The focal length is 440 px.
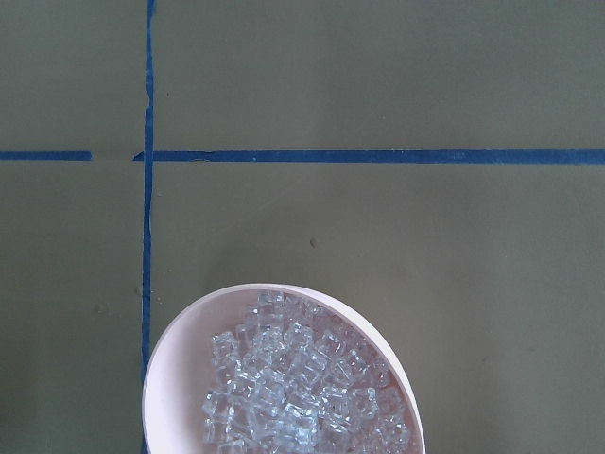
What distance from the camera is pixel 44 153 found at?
472 millimetres

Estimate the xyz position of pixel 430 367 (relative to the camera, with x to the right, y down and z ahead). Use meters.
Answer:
(0.100, 0.112, 0.344)

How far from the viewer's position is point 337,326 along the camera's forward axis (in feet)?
1.068

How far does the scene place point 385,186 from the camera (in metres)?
0.349

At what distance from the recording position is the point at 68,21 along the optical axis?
452mm

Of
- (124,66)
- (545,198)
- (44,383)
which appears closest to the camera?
(545,198)

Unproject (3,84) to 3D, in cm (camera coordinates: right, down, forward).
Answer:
(-33.7, -15.8, 48.8)

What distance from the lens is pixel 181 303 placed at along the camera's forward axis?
0.422m

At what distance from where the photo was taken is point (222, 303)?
321mm

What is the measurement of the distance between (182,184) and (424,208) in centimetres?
22.3

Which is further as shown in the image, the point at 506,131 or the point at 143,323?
the point at 143,323

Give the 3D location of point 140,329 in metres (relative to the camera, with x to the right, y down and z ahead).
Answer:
(-0.165, 0.105, 0.441)

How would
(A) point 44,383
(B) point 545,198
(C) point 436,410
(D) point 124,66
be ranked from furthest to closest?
(A) point 44,383, (D) point 124,66, (C) point 436,410, (B) point 545,198

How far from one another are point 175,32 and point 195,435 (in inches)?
14.10

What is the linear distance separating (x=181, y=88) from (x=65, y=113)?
146 millimetres

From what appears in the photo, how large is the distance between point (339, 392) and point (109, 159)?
1.041 ft

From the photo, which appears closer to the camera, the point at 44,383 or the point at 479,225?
the point at 479,225

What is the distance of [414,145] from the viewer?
34.0cm

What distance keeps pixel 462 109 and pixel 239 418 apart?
0.973 ft

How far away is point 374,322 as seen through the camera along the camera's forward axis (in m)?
0.358

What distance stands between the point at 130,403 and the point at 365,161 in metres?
0.342

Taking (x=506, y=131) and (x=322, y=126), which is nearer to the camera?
(x=506, y=131)

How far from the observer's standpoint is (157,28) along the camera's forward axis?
415 mm
